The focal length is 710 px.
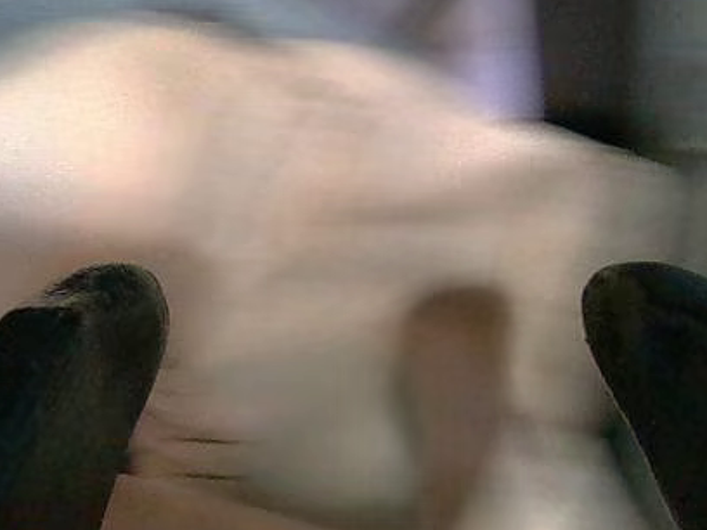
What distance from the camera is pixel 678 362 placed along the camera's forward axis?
8.7 centimetres

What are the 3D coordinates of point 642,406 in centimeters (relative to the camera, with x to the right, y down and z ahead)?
(3.6, 1.7, 9.0)

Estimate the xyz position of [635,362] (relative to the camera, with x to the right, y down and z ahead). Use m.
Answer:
(0.036, 0.012, 0.093)

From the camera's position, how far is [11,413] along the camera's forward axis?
6.4 cm

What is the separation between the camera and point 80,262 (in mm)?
112

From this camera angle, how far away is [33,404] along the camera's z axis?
0.216 ft

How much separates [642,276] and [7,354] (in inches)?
2.98

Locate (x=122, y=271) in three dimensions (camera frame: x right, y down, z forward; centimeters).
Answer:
(-3.2, 0.1, 9.6)

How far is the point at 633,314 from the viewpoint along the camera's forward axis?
0.302ft

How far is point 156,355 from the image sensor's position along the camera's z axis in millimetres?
92

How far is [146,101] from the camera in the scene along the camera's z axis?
0.11 metres

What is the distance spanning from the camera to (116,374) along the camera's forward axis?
7.7cm

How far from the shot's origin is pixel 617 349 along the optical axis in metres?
0.10

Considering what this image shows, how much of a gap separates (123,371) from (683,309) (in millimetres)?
63
